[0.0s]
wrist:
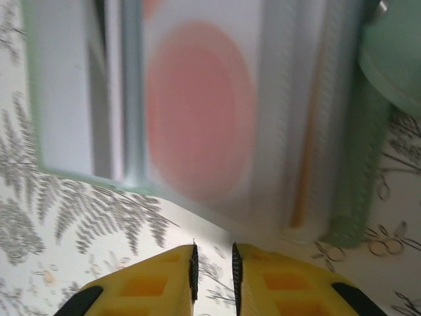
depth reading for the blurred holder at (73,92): 11.7 centimetres.
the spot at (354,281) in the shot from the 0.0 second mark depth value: 8.3 centimetres.
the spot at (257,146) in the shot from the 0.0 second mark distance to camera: 8.1 centimetres.
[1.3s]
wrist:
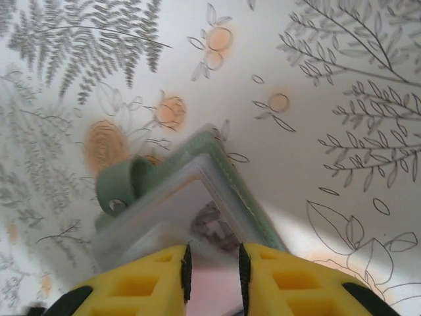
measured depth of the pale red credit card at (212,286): 11.9 centimetres.
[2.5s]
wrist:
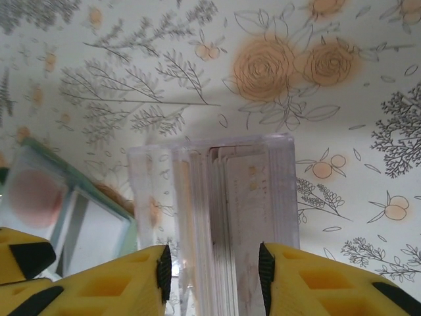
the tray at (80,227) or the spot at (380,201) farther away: The tray at (80,227).
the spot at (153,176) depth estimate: 20.6 centimetres.
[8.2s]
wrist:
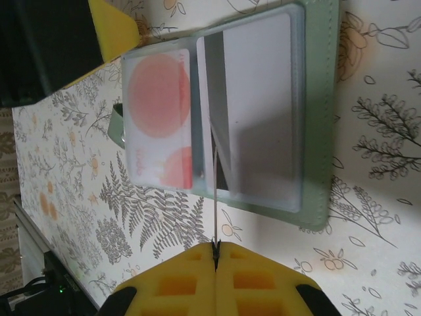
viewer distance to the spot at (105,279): 30.3 centimetres.
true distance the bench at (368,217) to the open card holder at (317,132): 4.3 centimetres.
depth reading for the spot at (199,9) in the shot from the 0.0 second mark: 7.8 centimetres.
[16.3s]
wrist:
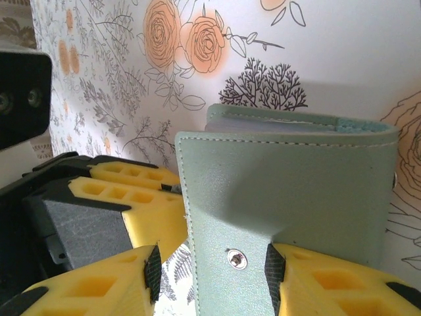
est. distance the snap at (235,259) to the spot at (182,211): 3.4 centimetres.
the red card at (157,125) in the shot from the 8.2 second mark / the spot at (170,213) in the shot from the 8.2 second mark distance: 7.4 centimetres.
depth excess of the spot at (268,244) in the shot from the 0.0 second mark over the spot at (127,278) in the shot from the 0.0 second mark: 2.9 centimetres.
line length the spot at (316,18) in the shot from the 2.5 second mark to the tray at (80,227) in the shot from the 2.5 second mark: 24.0 centimetres.
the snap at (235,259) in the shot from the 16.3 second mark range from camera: 10.4 centimetres.
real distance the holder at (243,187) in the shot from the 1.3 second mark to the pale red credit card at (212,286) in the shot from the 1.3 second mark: 4.8 centimetres.
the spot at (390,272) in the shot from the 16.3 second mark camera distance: 8.5 centimetres.
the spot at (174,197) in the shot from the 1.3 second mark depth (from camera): 11.8 centimetres.
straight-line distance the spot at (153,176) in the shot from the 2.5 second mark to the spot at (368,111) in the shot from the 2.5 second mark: 15.7 centimetres.
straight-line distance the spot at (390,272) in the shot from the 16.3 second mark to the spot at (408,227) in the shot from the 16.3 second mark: 1.8 centimetres.
